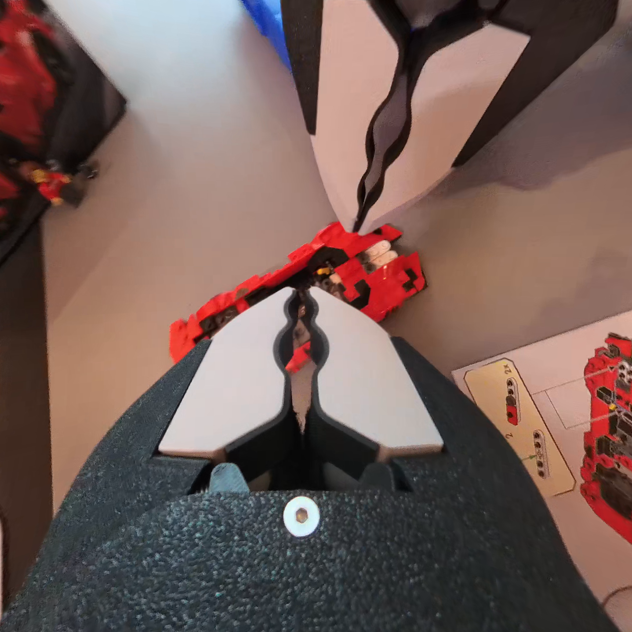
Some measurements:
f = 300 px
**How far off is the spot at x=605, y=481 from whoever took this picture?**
About 175 mm from the camera.

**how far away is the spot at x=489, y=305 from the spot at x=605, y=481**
About 112 mm, straight-line.

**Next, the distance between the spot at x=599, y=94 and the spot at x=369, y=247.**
Around 205 mm.

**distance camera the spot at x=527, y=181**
That's 214 mm.

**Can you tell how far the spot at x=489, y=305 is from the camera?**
I'd say 200 mm.

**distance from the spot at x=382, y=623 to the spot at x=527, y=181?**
260 mm or so.

